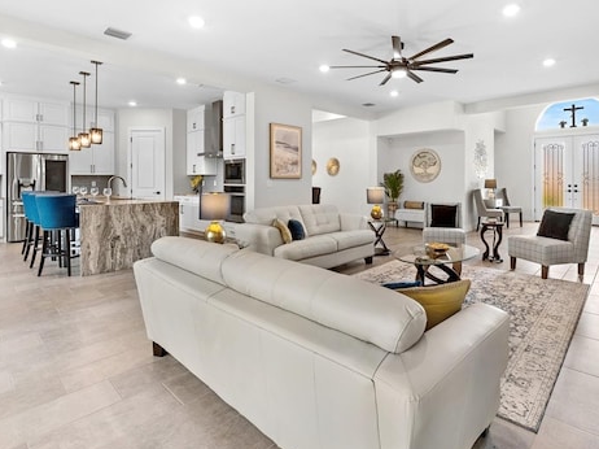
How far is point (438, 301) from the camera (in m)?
1.479
